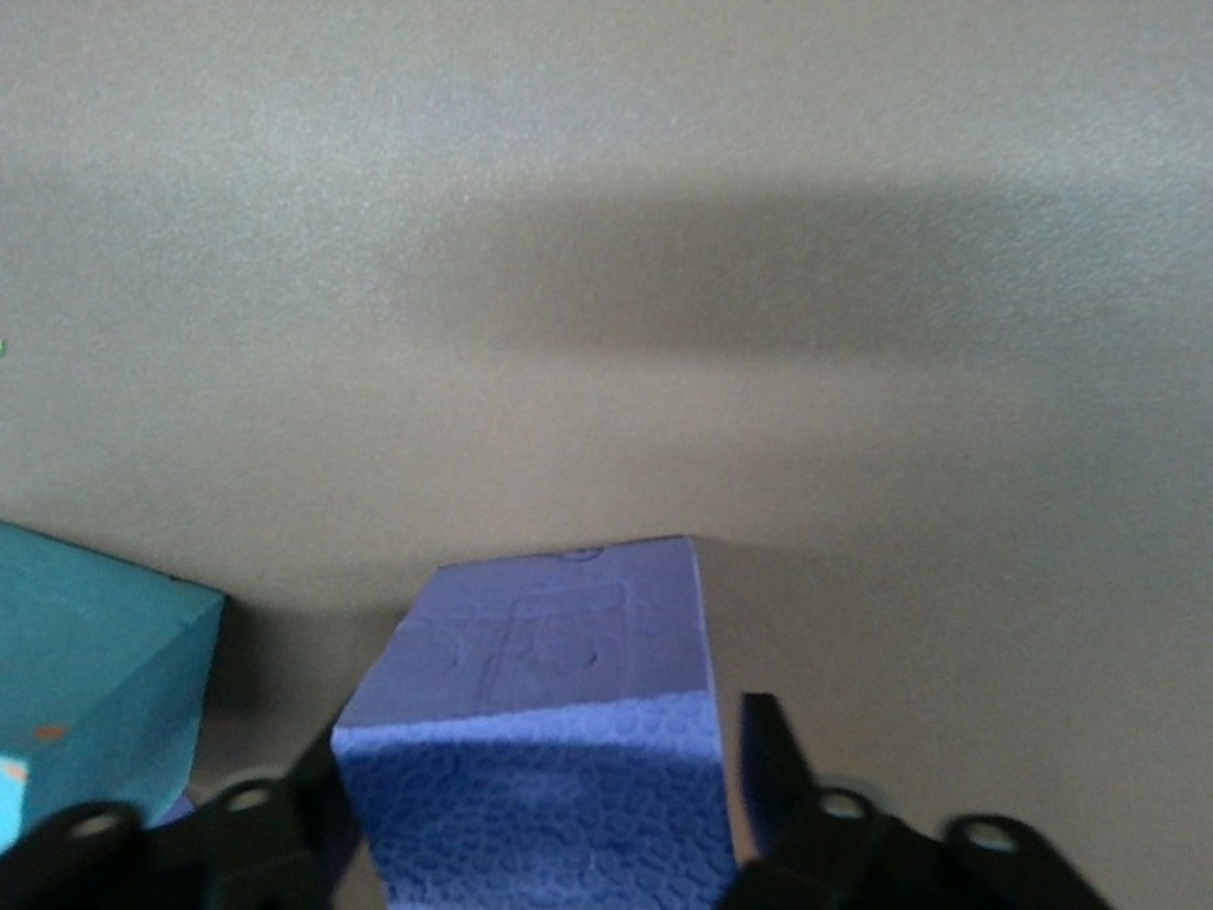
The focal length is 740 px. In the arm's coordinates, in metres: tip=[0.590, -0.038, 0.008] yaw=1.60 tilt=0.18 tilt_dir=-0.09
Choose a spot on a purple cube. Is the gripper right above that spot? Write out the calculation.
Purple cube: at (550, 730)
Where the gripper would land: (571, 704)
Gap right in the picture: about 0.003 m
Gap up in the picture: about 0.036 m (measured in the arm's xy plane; from this camera angle, the point appears below the landing spot)
Picture right, in the arm's axes = (cos(yaw), sin(yaw)) = (cos(1.60), sin(1.60)) = (-0.029, 1.000)
Picture up, in the arm's axes = (-sin(yaw), cos(yaw)) = (-1.000, -0.029)
Move = gap right * picture right + gap up * picture up = 0.003 * (-0.029, 1.000) + 0.036 * (-1.000, -0.029) = (-0.036, 0.002) m
New position = tip + move = (0.590, -0.038) + (-0.036, 0.002) = (0.554, -0.036) m
Distance to move = sqrt((-0.036)^2 + 0.002^2) = 0.036 m
Lined up (within 0.02 m)? 0.036 >= 0.02, so no
